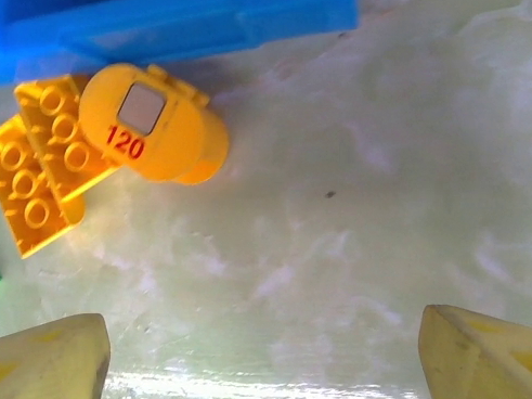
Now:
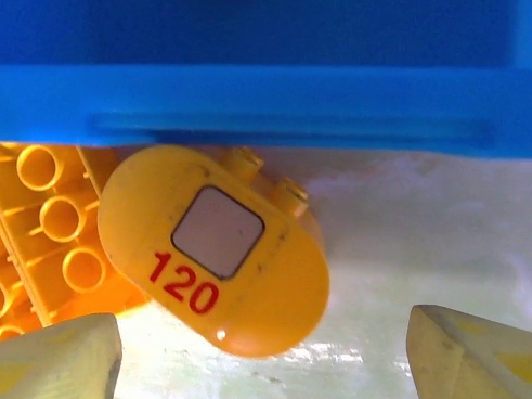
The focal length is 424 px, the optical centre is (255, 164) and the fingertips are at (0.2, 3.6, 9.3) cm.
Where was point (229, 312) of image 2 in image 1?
[150, 154]
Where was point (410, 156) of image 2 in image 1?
[272, 68]
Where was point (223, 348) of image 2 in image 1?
[148, 177]
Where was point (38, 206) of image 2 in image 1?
[51, 123]
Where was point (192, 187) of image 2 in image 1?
[127, 85]
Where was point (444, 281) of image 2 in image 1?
[308, 146]
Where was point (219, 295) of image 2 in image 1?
[144, 145]
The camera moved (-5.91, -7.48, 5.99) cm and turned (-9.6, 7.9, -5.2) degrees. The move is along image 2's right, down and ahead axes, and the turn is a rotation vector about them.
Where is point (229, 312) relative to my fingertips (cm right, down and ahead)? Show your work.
Match in image 1: (150, 154)
Lens distortion: small
With the camera's turn undone = (150, 154) rotated by (9.6, -7.9, 5.2) degrees = (87, 67)
Shift in y = 67 - 312 = -245 px
Pixels from centre = 67 - 164 = -97 px
Depth = (focal length * move down - pixels from centre * move ahead) / shift = (424 * (-7.48) - (-97) * 5.99) / (-245) = (-3171.52 - (-581.03)) / (-245) = -2590.49 / (-245) = 10.6 cm
Right of the camera = (x - centre x) * depth / focal length = (229 - 255) * 10.6 / 424 = -0.6 cm
Down from the camera = (y - centre y) * depth / focal length = (312 - 164) * 10.6 / 424 = 3.7 cm
From the fingertips = (right, down, depth) - fingertips = (-0.6, 3.7, 10.6) - (0.2, 3.6, 9.3) = (-0.8, 0.1, 1.3) cm
Between the fingers? maybe
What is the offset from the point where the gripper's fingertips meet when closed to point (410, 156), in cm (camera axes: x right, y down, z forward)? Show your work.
Match in image 1: (272, 68)
Lens distortion: small
With the camera's turn undone = (272, 68) rotated by (9.6, -7.9, 5.2) degrees = (225, -11)
Shift in x = 225 - 410 = -185 px
Pixels from centre = 225 - 255 = -30 px
Depth = (focal length * move right - pixels from centre * move ahead) / shift = (424 * (-5.91) - (-30) * 5.99) / (-185) = (-2505.84 - (-179.7)) / (-185) = -2326.14 / (-185) = 12.6 cm
Right of the camera = (x - centre x) * depth / focal length = (410 - 255) * 12.6 / 424 = 4.6 cm
Down from the camera = (y - centre y) * depth / focal length = (156 - 164) * 12.6 / 424 = -0.2 cm
From the fingertips = (right, down, depth) - fingertips = (4.6, -0.2, 12.6) - (0.2, 3.6, 9.3) = (4.4, -3.8, 3.3) cm
Between the fingers? no
